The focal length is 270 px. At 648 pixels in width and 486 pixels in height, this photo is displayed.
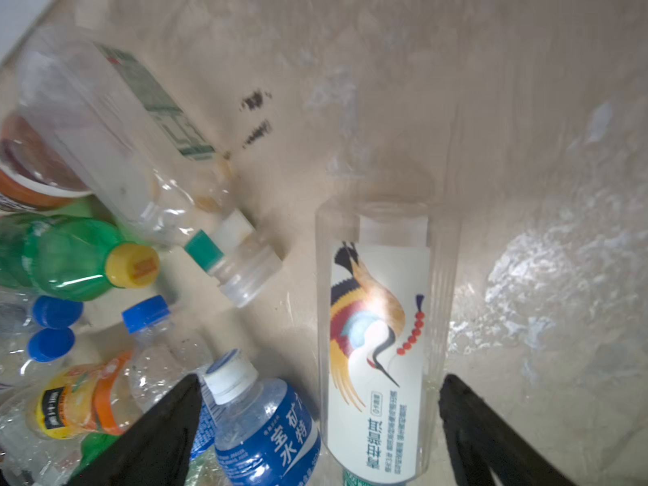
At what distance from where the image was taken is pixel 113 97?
14.0cm

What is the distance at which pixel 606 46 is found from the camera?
120 millimetres

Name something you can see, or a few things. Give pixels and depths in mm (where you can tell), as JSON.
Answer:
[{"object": "blue-labelled water bottle", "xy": [260, 425]}, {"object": "crane-labelled bottle", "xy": [379, 337], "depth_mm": 130}]

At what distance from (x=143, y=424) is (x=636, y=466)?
256 millimetres

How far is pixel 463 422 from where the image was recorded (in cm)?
8.3

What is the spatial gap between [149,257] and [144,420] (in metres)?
0.16

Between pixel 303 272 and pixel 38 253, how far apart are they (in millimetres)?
193

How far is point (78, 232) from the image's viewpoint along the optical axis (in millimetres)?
205

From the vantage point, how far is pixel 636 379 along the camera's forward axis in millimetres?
151

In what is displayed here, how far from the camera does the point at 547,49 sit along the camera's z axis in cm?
12.5

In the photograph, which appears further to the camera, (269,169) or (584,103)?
(269,169)

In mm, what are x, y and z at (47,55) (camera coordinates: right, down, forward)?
(-140, -88, 135)

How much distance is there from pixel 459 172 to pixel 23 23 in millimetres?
325

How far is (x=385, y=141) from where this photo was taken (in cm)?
15.4

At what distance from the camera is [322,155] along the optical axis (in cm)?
16.6

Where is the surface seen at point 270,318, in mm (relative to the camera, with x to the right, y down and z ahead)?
(-41, 54, 210)

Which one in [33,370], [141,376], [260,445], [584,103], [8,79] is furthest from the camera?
[33,370]
